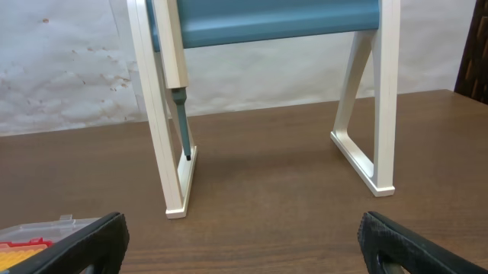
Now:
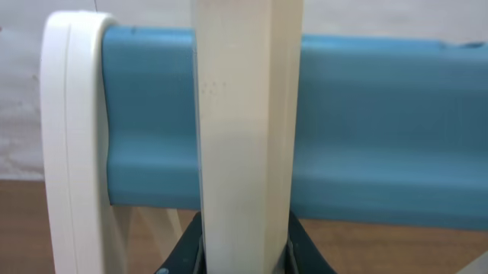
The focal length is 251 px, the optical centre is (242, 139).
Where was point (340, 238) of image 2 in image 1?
[293, 121]
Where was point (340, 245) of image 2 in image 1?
[292, 124]
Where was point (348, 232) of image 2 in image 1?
[299, 118]
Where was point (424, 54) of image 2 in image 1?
out of view
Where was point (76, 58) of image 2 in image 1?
out of view
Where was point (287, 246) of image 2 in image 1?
on the gripper
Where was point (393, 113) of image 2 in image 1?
out of view
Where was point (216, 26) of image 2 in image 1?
out of view
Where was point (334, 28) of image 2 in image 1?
out of view
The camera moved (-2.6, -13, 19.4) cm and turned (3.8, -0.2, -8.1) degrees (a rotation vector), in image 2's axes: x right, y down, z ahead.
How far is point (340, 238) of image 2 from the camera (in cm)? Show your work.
Match in image 1: (293, 121)
Lens distortion: small
Corrected for the turn = (293, 121) rotated by (-3.8, 0.2, 8.1) degrees = (295, 145)
Shift in y = 145 - 238 = -93 px
Pixels from centre = 145 - 139 = 6 px
Depth = (focal length · move down - pixels from centre · move ahead) / shift = (251 · (-13) - 6 · 19.4) / (-93) = (-3263 - 116.4) / (-93) = -3379.4 / (-93) = 36.3 cm
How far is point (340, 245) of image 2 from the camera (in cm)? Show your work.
Match in image 1: (292, 124)
Lens distortion: small
Corrected for the turn = (292, 124) rotated by (-3.8, 0.2, 8.1) degrees = (293, 148)
Shift in y = 148 - 245 = -97 px
Pixels from centre = 148 - 139 = 9 px
Depth = (focal length · move down - pixels from centre · move ahead) / shift = (251 · (-13) - 9 · 19.4) / (-97) = (-3263 - 174.6) / (-97) = -3437.6 / (-97) = 35.4 cm
